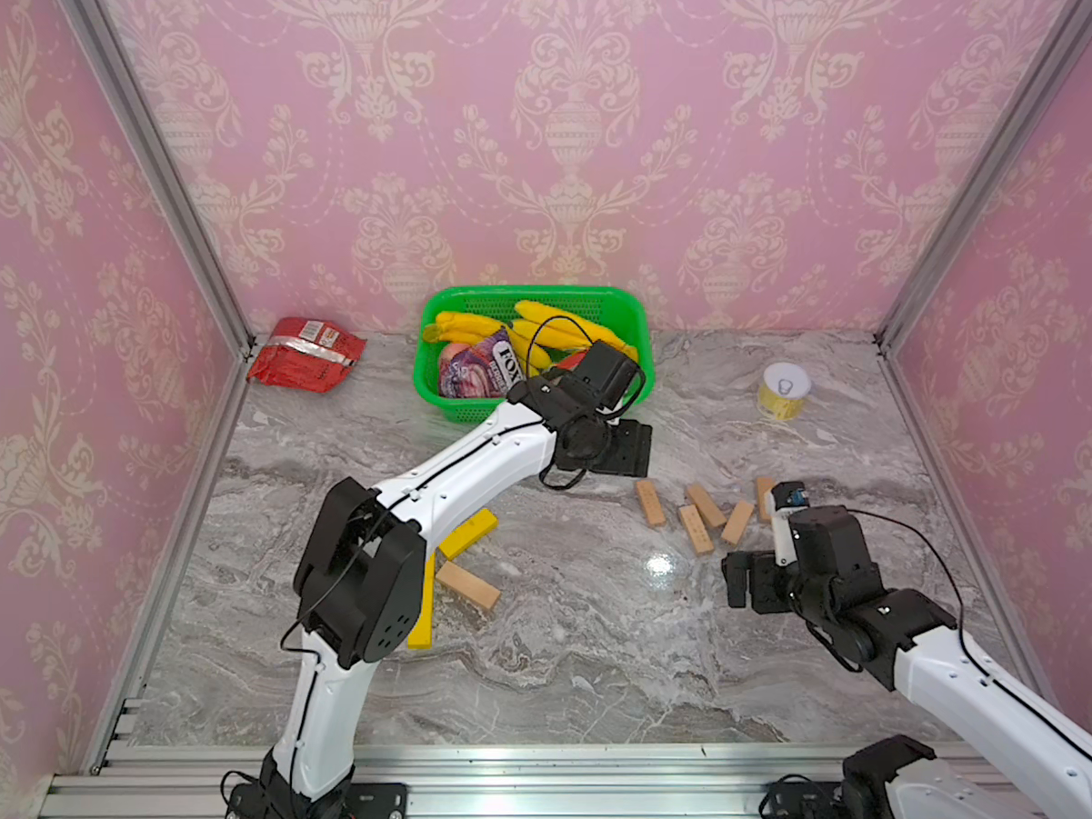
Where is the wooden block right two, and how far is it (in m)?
(709, 511), 0.995 m
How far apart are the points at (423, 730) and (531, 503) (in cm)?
34.2
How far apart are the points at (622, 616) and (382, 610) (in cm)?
48.1
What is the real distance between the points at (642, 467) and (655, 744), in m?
0.333
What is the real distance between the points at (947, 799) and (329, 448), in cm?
88.8
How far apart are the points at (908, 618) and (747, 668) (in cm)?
31.1
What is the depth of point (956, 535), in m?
0.999
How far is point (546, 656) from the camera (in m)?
0.870
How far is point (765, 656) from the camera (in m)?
0.872
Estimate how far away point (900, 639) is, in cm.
57.3
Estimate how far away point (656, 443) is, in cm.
108.7
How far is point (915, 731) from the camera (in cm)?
81.6
